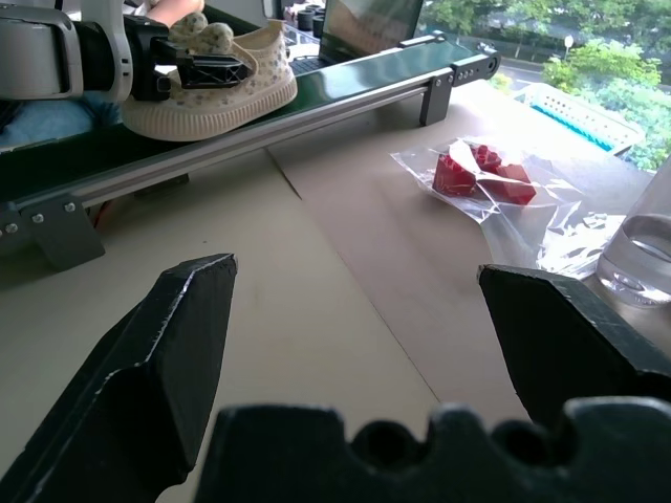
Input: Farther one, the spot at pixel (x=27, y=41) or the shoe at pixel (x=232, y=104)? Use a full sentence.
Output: Between the spot at pixel (x=27, y=41) and the shoe at pixel (x=232, y=104), the one lying at greater depth is the shoe at pixel (x=232, y=104).
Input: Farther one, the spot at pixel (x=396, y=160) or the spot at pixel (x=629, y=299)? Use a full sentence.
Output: Between the spot at pixel (x=396, y=160) and the spot at pixel (x=629, y=299), the one lying at greater depth is the spot at pixel (x=396, y=160).
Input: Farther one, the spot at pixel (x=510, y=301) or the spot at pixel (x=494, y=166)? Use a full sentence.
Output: Between the spot at pixel (x=510, y=301) and the spot at pixel (x=494, y=166), the one lying at greater depth is the spot at pixel (x=494, y=166).
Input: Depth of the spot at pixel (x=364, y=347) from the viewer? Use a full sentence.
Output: The z-distance from the camera to the spot at pixel (x=364, y=347) is 28.0 centimetres.
